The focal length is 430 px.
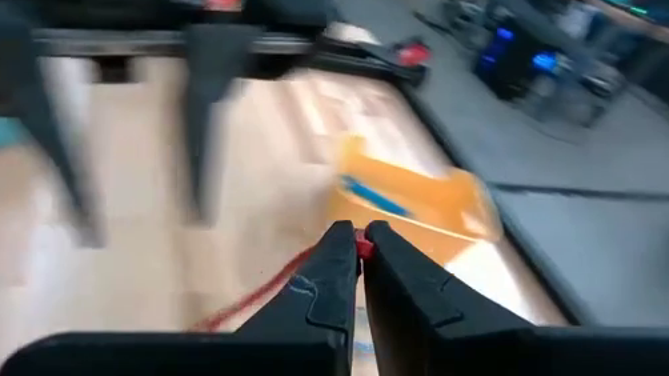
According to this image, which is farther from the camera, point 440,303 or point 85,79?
point 85,79

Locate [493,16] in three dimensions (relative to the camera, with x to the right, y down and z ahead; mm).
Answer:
(1377, -1483, 3702)

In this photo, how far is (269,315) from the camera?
62mm

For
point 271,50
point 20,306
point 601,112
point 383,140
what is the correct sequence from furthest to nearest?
1. point 601,112
2. point 383,140
3. point 20,306
4. point 271,50

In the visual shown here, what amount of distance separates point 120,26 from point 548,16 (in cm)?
373.2

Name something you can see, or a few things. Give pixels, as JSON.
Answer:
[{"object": "red band", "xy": [256, 299]}]

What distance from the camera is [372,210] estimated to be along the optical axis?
35.4 cm

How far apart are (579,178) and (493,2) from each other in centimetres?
171.5

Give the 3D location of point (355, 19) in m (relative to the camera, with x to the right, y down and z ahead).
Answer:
(0.157, -1.289, 3.259)

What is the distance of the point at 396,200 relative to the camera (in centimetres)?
46.1

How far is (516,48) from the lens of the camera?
123.15 inches

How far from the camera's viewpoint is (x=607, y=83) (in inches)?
126.03

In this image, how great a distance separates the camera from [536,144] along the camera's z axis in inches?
114.63

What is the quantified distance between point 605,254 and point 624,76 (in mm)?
1620

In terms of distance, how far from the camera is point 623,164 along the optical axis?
10.560 feet

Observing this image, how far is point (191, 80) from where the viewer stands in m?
0.163

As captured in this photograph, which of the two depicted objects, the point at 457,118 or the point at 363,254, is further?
the point at 457,118

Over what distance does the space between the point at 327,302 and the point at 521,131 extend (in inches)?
126.70
